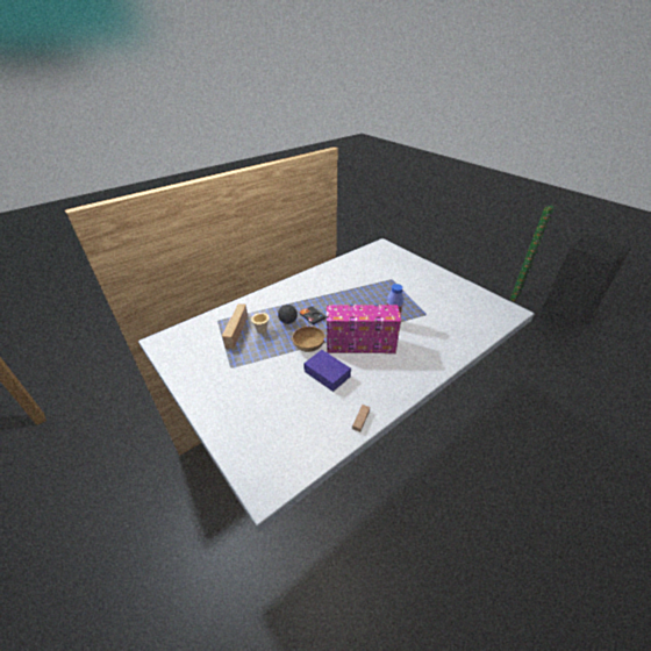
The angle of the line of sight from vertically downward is 50 deg.
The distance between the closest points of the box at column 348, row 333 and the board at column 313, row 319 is 6.5 cm.
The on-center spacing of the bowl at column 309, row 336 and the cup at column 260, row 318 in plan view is 15.1 cm.
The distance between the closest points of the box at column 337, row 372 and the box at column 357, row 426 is 7.7 cm.
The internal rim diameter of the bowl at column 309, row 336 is 8.2 cm.
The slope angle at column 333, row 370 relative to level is 0 deg.
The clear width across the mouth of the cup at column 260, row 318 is 4.0 cm.
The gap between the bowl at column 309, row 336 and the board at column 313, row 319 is 5.3 cm.
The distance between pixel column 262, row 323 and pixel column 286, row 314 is 7.3 cm.
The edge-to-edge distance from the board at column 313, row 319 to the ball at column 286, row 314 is 2.2 cm.
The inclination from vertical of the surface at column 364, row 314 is 89 deg.
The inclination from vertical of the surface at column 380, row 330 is 0 deg.
